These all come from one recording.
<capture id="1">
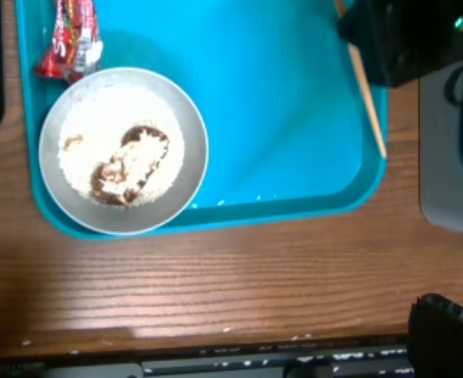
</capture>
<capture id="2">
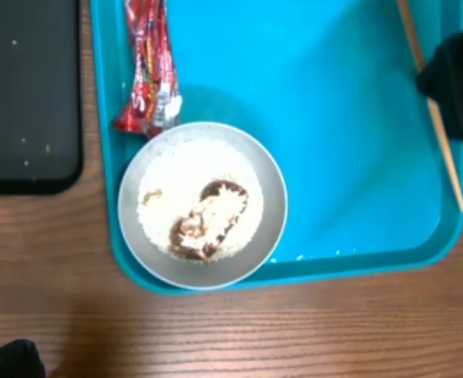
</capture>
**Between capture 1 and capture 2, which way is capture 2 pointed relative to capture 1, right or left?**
Left

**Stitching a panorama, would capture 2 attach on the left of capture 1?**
Yes

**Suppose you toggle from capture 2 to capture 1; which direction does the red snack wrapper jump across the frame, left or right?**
Left

